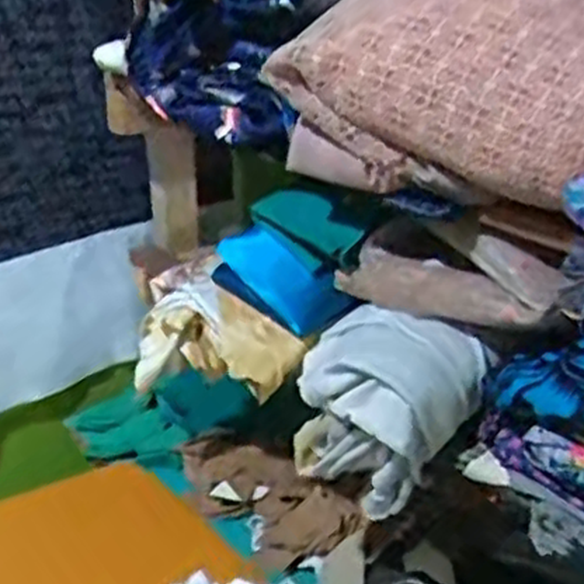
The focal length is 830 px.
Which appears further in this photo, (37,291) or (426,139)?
(37,291)

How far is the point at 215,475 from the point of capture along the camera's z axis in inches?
42.45

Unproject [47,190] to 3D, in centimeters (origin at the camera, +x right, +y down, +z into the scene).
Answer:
(-36.1, -15.0, 124.8)

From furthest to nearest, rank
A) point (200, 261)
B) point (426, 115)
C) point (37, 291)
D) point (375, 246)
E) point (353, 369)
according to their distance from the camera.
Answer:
1. point (37, 291)
2. point (200, 261)
3. point (375, 246)
4. point (353, 369)
5. point (426, 115)

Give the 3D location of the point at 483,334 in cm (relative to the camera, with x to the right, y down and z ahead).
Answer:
(17.9, 4.0, 76.6)

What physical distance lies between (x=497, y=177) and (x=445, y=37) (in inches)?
4.53

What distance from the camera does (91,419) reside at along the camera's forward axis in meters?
1.235

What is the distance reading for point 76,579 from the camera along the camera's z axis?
0.841 meters

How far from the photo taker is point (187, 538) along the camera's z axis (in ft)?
2.915

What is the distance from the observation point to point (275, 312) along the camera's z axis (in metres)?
0.885

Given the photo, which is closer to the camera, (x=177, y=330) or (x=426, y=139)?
(x=426, y=139)

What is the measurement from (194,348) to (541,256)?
45.3 cm

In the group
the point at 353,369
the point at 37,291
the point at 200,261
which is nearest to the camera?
the point at 353,369

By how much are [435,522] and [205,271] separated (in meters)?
0.410

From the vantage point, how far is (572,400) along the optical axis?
63.4 cm

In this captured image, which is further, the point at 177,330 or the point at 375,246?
the point at 177,330

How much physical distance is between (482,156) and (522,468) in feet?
0.888

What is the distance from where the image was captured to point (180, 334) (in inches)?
39.04

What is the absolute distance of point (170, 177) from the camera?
1.286 meters

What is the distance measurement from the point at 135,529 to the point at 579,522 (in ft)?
1.520

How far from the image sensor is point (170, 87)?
925mm

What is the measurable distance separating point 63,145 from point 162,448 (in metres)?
0.468

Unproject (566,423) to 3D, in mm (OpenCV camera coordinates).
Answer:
(218, 104, 646)
